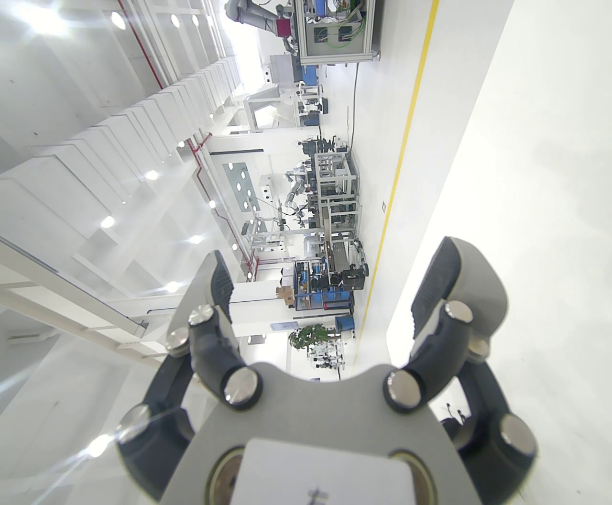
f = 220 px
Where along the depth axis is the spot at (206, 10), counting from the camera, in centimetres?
482.3 centimetres
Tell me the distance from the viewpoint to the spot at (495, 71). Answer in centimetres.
25.7 centimetres
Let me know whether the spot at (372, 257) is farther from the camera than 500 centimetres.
No
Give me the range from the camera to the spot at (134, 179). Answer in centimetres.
320.2 centimetres
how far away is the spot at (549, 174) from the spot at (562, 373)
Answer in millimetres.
196 millimetres
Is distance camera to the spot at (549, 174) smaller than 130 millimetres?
No
